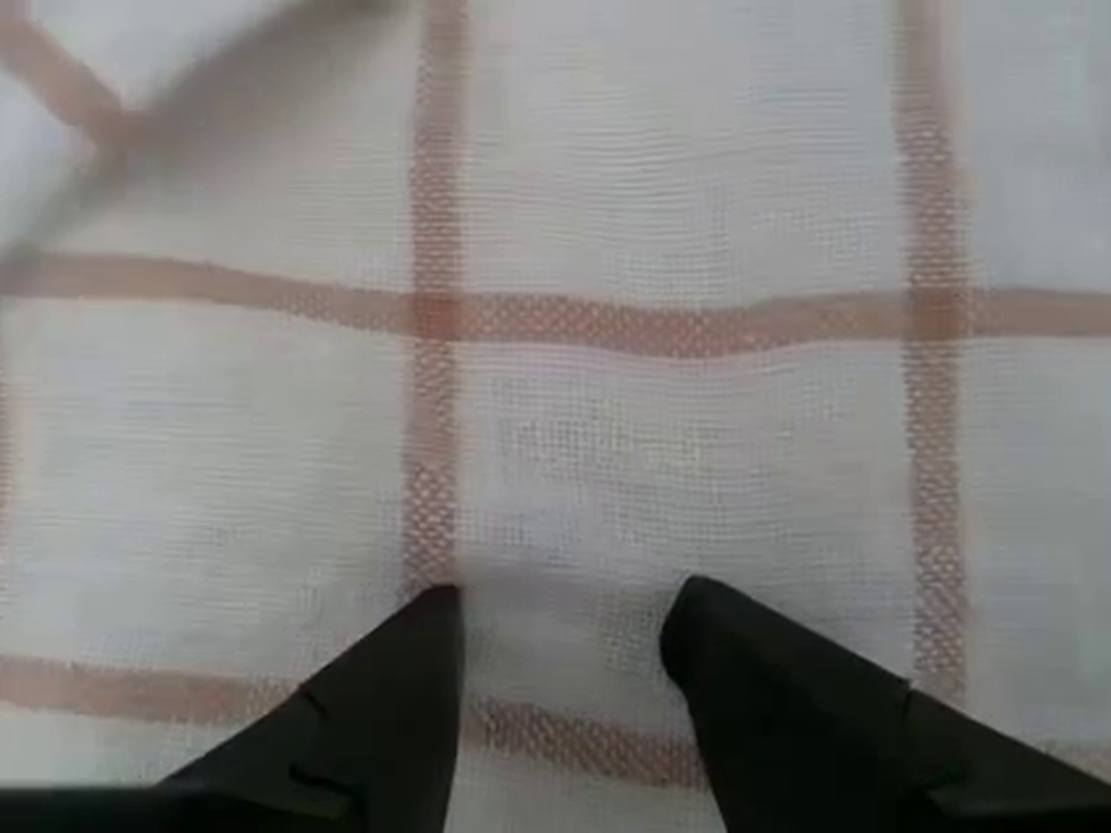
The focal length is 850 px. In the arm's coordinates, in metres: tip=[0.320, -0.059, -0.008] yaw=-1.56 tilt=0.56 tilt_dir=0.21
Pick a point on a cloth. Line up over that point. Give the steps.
Cloth: pixel (227, 316)
Where the gripper would land: (585, 630)
Error right in the picture ≈ -0.048 m
Error up in the picture ≈ 0.044 m
Picture right, in the arm's axes = (cos(yaw), sin(yaw)) = (cos(-1.56), sin(-1.56)) = (0.011, -1.000)
Picture up, in the arm's axes = (-sin(yaw), cos(yaw)) = (1.000, 0.011)
Move = error right · picture right + error up · picture up = -0.048 · (0.011, -1.000) + 0.044 · (1.000, 0.011) = (0.043, 0.048) m
Target = tip + move = (0.320, -0.059) + (0.043, 0.048) = (0.363, -0.011) m
Length of the move = √(0.043² + 0.048²) = 0.064 m
Lined up to begin with (within 0.02 m)? 0.064 ≥ 0.02, so no
